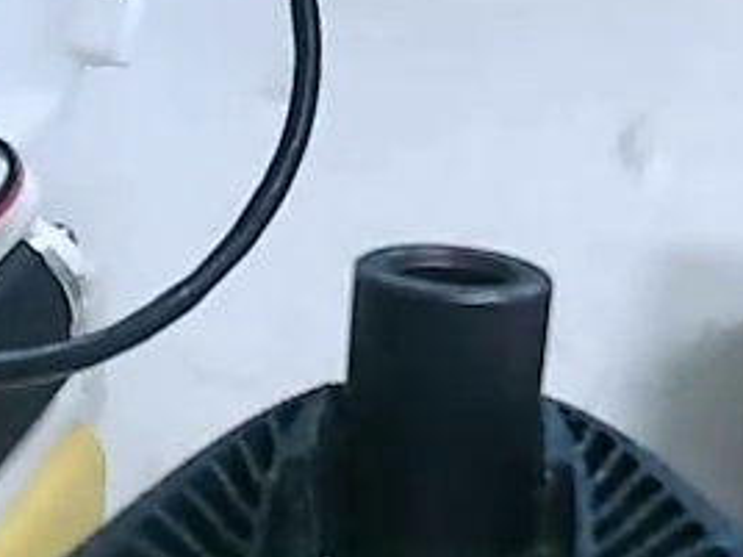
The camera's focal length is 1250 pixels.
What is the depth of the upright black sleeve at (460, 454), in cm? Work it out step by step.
True span ≈ 2.1 cm
Opposite edges: (339, 444), (544, 462)
Span in pixels = sqrt((544 - 339)^2 + (462 - 444)^2) = 206 px
Distance = focal length * true span / span in pixels = 1250 * 2.1 / 206 = 12.7 cm
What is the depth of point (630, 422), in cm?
27.0
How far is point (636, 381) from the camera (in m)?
0.28
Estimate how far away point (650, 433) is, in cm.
26.8
